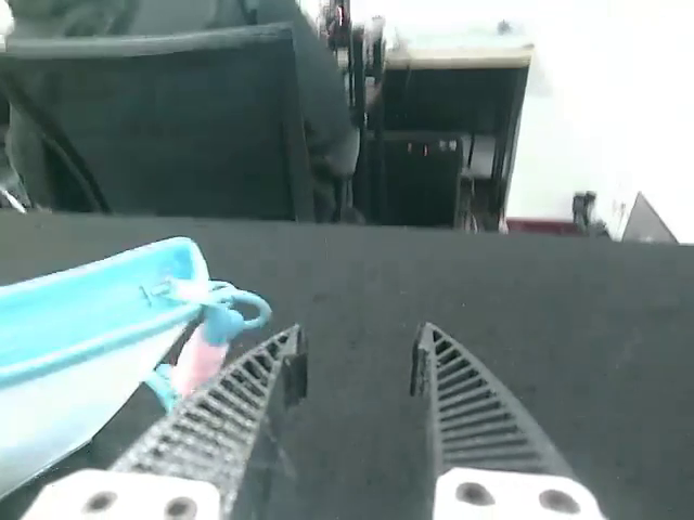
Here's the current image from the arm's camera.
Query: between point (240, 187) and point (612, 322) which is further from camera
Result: Point (240, 187)
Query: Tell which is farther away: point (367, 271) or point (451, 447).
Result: Point (367, 271)
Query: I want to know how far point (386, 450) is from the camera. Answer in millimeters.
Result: 279 mm
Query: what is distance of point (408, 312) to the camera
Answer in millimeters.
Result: 368 mm
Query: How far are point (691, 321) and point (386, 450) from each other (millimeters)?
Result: 228 mm
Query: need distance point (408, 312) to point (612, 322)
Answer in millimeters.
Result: 139 mm
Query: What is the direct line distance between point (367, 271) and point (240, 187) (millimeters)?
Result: 386 mm
